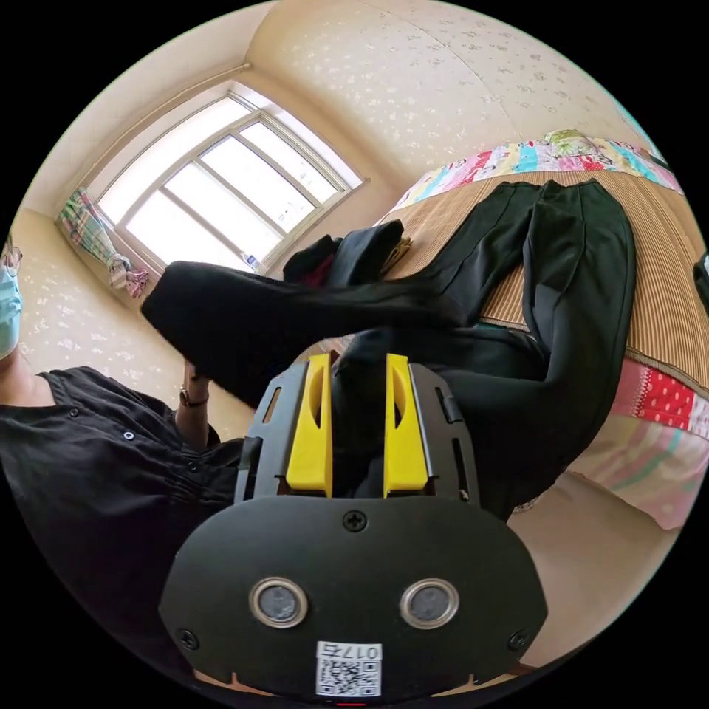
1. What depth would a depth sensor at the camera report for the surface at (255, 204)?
It's about 1.43 m away.
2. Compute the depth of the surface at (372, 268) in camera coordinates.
That's 0.66 m.
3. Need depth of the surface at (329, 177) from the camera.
Looks like 1.63 m.
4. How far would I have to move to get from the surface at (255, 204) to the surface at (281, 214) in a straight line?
Close to 0.26 m.
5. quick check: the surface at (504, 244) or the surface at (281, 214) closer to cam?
The surface at (504, 244) sits closer.
